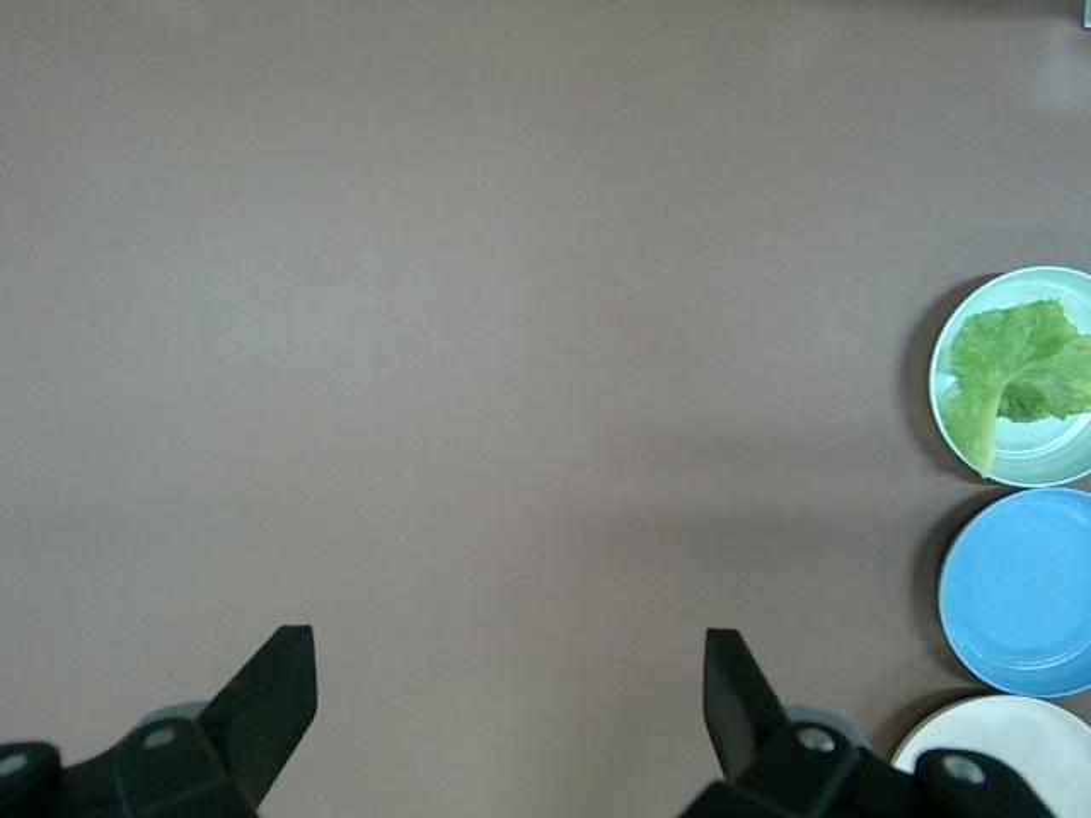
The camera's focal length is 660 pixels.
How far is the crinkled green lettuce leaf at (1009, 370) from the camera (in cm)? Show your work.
Physical size ≈ 11.2 cm
Edge pixels: (974, 316), (1040, 418)
Apparent size = sqrt((1040 - 974)^2 + (418 - 316)^2) = 121 px
Depth = focal length * physical size / apparent size = 660 * 11.2 / 121 = 61.1 cm
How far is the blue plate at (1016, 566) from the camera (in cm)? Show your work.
Physical size ≈ 18.7 cm
Edge pixels: (1015, 495), (1015, 692)
Apparent size = 692 - 495 = 197 px
Depth = focal length * physical size / apparent size = 660 * 18.7 / 197 = 62.6 cm
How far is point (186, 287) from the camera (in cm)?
61.3
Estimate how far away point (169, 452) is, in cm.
62.3
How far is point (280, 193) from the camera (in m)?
0.606
